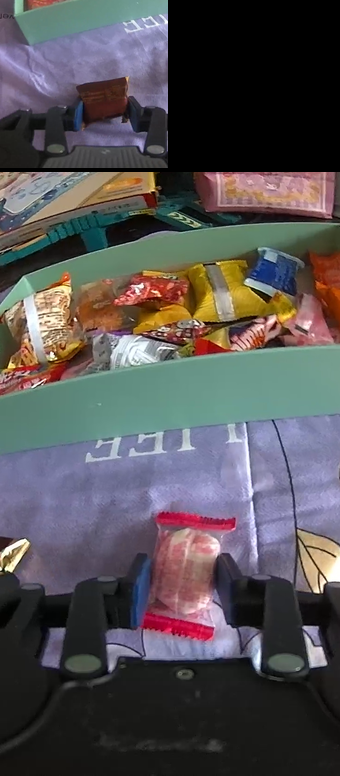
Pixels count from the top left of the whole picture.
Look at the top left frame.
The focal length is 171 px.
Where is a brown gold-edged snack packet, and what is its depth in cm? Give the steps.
Pixel: (103, 101)
Edges: (102, 81), (108, 119)
Size in pixels = √((108 - 102)² + (119 - 81)²) = 38 px
Physical size ≈ 3.4 cm
Distance = focal length · physical size / size in pixels = 171 · 3.4 / 38 = 15.3 cm
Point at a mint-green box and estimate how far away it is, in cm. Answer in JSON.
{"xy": [126, 19], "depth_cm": 22.9}
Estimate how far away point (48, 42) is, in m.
0.206
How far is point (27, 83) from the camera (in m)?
0.177
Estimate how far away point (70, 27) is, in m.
0.202
